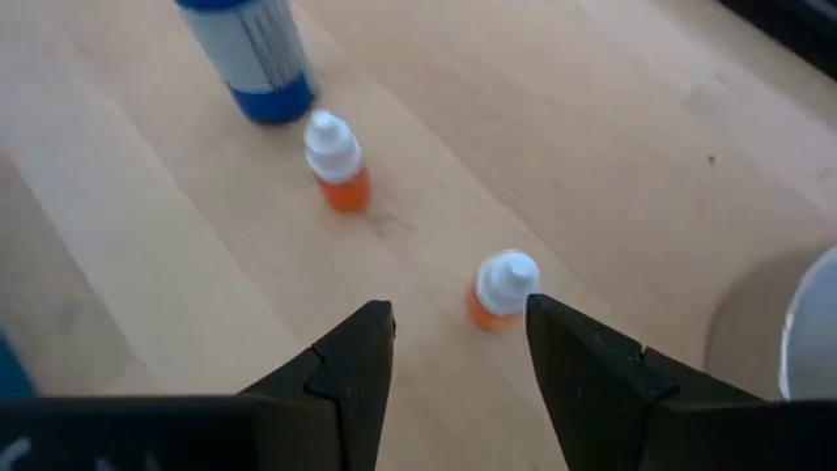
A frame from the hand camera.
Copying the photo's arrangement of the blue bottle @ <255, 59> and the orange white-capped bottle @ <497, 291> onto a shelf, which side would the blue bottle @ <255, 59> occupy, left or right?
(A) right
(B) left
B
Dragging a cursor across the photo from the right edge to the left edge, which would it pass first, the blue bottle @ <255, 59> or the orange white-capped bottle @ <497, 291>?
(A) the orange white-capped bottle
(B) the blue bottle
A
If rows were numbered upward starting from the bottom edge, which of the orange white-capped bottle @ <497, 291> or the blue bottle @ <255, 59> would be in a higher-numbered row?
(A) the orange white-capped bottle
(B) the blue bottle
B
